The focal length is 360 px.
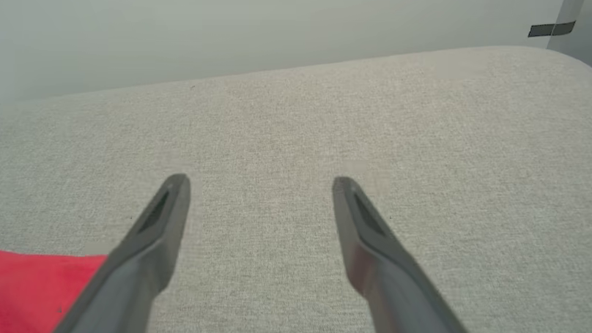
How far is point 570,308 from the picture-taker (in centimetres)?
22.3

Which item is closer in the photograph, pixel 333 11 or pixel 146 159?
pixel 146 159

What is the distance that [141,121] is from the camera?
1.282ft

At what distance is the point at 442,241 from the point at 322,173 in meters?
0.102

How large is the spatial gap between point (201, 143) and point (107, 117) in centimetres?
15.0

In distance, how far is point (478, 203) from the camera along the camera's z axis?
0.278 m

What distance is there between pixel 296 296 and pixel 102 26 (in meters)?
0.641

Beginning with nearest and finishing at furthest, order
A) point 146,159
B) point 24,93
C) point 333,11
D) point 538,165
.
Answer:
point 538,165, point 146,159, point 333,11, point 24,93

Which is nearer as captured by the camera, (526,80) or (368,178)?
(368,178)

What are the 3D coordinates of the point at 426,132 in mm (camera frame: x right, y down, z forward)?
(115, -31, 338)

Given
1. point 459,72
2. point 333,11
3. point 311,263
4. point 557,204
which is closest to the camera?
point 311,263

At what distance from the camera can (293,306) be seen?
0.230m

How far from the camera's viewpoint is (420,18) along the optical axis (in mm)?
612

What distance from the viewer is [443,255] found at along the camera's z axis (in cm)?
24.9

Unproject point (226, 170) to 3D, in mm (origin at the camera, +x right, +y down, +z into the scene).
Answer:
(-62, 3, 317)

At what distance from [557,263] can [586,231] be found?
0.037m

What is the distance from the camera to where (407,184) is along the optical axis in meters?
0.294

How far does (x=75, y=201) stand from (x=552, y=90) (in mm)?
469

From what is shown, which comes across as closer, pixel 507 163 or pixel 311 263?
pixel 311 263

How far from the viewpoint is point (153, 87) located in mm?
469

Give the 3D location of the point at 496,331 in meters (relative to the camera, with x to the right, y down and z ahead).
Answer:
(0.110, 0.091, 0.216)

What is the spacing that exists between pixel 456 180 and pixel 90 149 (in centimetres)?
34.7

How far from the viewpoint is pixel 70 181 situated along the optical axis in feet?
1.059
